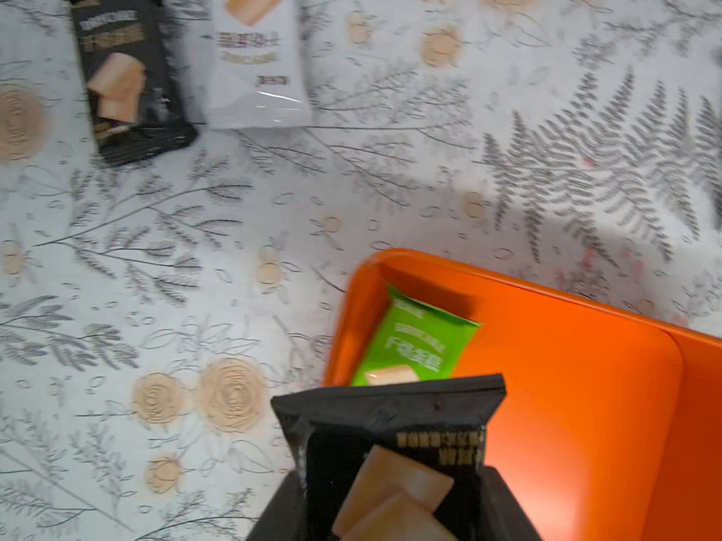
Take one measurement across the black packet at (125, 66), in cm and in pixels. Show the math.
Actual size ≈ 4.3 cm
Edges: (83, 77), (167, 57)
Size in pixels = √((167 - 83)² + (77 - 57)²) = 86 px
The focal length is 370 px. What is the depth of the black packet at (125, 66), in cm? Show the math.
Depth = focal length · actual size / size in pixels = 370 · 4.3 / 86 = 18.5 cm
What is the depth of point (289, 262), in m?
0.204
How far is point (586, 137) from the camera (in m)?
0.204
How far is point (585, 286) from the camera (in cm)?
20.5
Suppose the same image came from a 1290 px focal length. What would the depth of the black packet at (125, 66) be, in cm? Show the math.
Depth = focal length · actual size / size in pixels = 1290 · 4.3 / 86 = 64.5 cm
